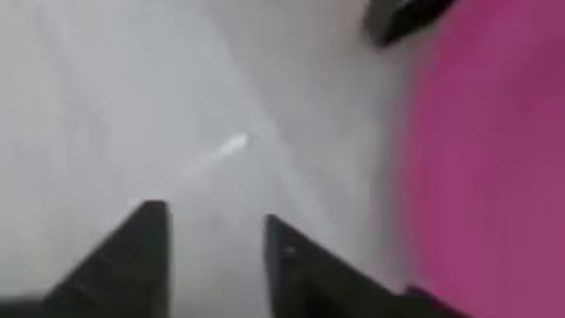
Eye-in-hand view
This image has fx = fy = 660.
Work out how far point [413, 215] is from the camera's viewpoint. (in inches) 8.8 in
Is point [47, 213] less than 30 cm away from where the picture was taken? yes
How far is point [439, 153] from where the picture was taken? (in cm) 22.3 cm
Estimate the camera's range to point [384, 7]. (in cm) 23.0 cm
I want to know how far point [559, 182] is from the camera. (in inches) 8.9 in
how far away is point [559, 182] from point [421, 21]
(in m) 0.066 m
